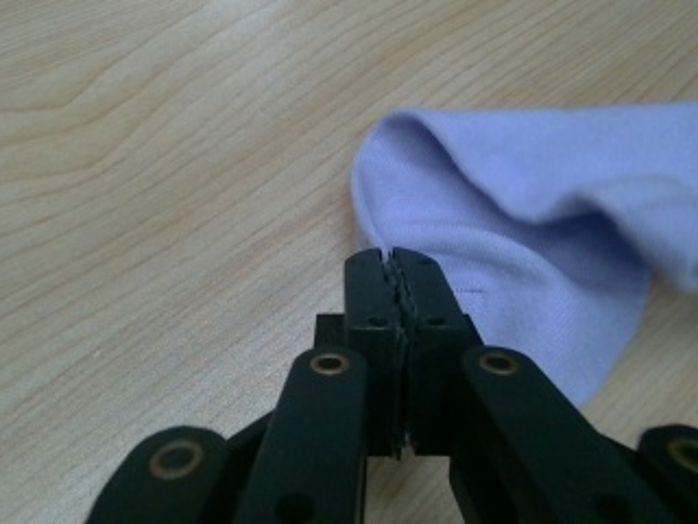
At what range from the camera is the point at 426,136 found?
11.4cm

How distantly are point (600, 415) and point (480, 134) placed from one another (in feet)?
0.217

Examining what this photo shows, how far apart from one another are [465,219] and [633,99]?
0.092 m

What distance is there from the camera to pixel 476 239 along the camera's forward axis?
10.2 cm

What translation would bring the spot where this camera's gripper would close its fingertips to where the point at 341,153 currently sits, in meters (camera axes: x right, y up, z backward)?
(-0.009, 0.039, -0.023)

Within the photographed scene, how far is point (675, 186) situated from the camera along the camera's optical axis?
0.348ft

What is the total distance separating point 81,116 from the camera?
0.443ft

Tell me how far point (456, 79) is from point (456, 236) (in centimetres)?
7.4

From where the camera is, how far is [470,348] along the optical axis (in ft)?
0.243

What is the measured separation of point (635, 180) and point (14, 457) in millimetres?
145

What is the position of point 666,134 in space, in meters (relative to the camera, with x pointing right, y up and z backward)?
(0.076, 0.031, -0.115)

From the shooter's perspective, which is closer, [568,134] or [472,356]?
[472,356]

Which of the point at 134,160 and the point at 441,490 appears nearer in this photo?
the point at 441,490

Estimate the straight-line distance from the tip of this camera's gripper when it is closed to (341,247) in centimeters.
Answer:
1.5

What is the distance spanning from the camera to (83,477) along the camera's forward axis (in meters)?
0.095

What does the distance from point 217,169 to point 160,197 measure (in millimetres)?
17

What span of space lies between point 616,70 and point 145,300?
0.538 ft

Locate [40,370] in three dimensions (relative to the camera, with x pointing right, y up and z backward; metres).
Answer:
(-0.069, -0.024, -0.104)

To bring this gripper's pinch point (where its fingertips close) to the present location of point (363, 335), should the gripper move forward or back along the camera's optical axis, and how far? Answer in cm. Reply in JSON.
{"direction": "back", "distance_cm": 3.9}

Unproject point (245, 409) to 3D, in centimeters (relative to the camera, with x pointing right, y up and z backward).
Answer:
(-2.3, -3.2, -10.4)

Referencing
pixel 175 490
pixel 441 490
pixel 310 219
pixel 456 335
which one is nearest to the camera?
pixel 175 490

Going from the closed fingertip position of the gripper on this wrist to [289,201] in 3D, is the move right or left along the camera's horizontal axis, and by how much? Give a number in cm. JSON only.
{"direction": "left", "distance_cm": 2.3}

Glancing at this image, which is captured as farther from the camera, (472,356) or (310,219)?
(310,219)

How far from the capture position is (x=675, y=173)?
4.34 inches

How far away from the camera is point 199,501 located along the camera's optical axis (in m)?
0.050

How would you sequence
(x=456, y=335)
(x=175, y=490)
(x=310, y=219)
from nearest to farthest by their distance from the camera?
1. (x=175, y=490)
2. (x=456, y=335)
3. (x=310, y=219)

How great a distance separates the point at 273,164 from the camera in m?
0.133
